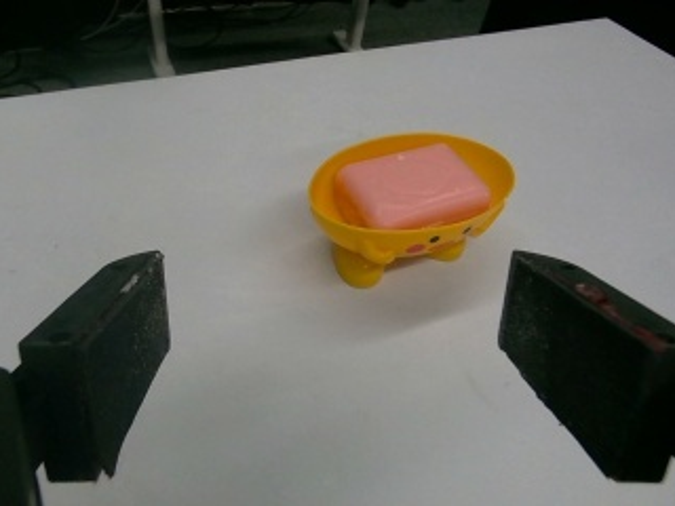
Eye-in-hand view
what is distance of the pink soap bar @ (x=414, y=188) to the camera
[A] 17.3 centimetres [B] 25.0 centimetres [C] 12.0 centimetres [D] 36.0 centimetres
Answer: [B] 25.0 centimetres
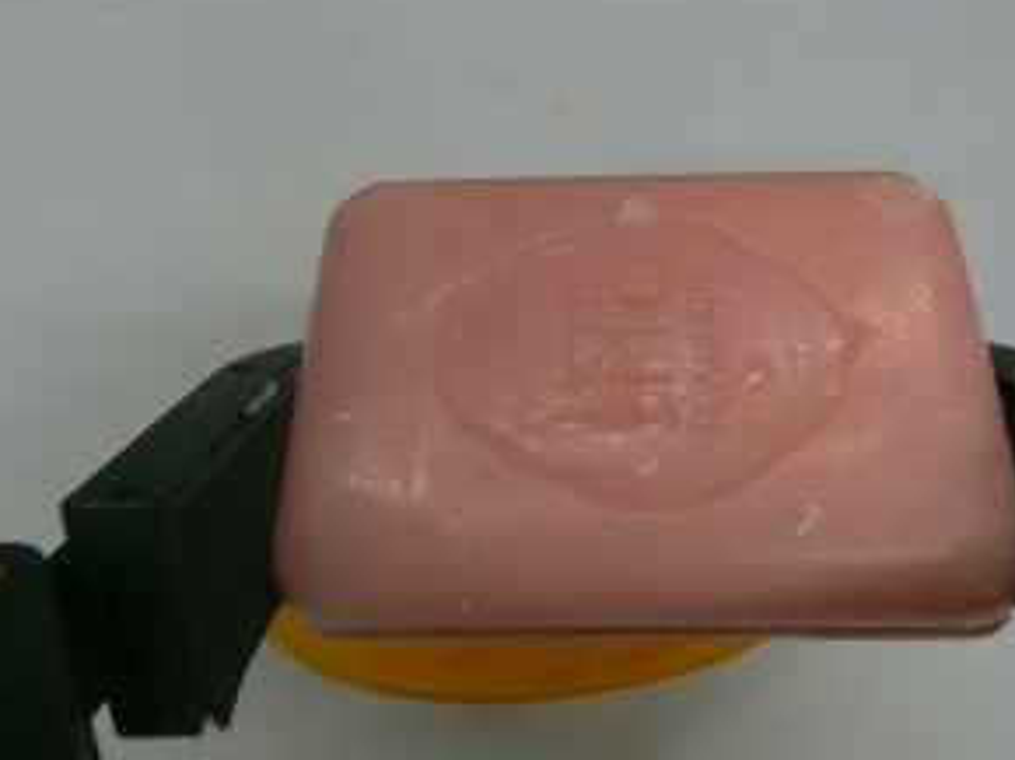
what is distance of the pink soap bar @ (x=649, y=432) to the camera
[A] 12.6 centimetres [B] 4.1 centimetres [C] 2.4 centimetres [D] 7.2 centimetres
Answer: [D] 7.2 centimetres
